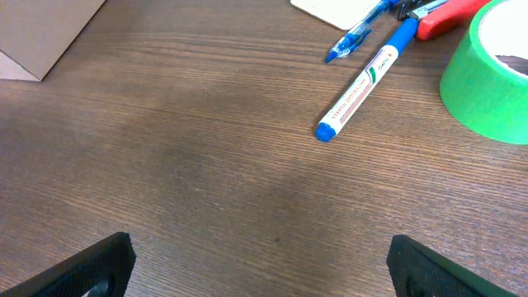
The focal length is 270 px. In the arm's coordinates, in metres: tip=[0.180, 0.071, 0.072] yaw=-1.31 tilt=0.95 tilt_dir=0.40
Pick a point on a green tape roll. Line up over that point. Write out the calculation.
Green tape roll: pixel (483, 87)
Spot straight below the gripper: (287, 268)
Gap right in the image ≈ 0.129 m
Gap up in the image ≈ 0.100 m
Image right, in the arm's axes = (cos(yaw), sin(yaw)) = (cos(-1.31), sin(-1.31)) = (0.258, -0.966)
Image up, in the arm's axes = (-sin(yaw), cos(yaw)) = (0.966, 0.258)
Move = gap right · image right + gap up · image up = 0.129 · (0.258, -0.966) + 0.100 · (0.966, 0.258) = (0.130, -0.099) m
Target = tip + move = (0.180, 0.071) + (0.130, -0.099) = (0.310, -0.028) m
Length of the move = √(0.130² + (-0.099)²) = 0.163 m
Already lined up (within 0.02 m)? 0.163 ≥ 0.02, so no
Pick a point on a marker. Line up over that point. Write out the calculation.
Marker: pixel (332, 123)
Spot straight below the gripper: (287, 268)
Gap right in the image ≈ 0.038 m
Gap up in the image ≈ 0.096 m
Image right, in the arm's axes = (cos(yaw), sin(yaw)) = (cos(-1.31), sin(-1.31)) = (0.258, -0.966)
Image up, in the arm's axes = (-sin(yaw), cos(yaw)) = (0.966, 0.258)
Move = gap right · image right + gap up · image up = 0.038 · (0.258, -0.966) + 0.096 · (0.966, 0.258) = (0.103, -0.012) m
Target = tip + move = (0.180, 0.071) + (0.103, -0.012) = (0.283, 0.059) m
Length of the move = √(0.103² + (-0.012)²) = 0.104 m
Already lined up (within 0.02 m)? 0.104 ≥ 0.02, so no
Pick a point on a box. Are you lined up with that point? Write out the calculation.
Box: pixel (43, 24)
Spot straight below the gripper: (287, 268)
Gap right in the image ≈ -0.267 m
Gap up in the image ≈ 0.255 m
Image right, in the arm's axes = (cos(yaw), sin(yaw)) = (cos(-1.31), sin(-1.31)) = (0.258, -0.966)
Image up, in the arm's axes = (-sin(yaw), cos(yaw)) = (0.966, 0.258)
Move = gap right · image right + gap up · image up = -0.267 · (0.258, -0.966) + 0.255 · (0.966, 0.258) = (0.177, 0.324) m
Target = tip + move = (0.180, 0.071) + (0.177, 0.324) = (0.357, 0.395) m
Length of the move = √(0.177² + 0.324²) = 0.369 m
Lined up (within 0.02 m)? 0.369 ≥ 0.02, so no
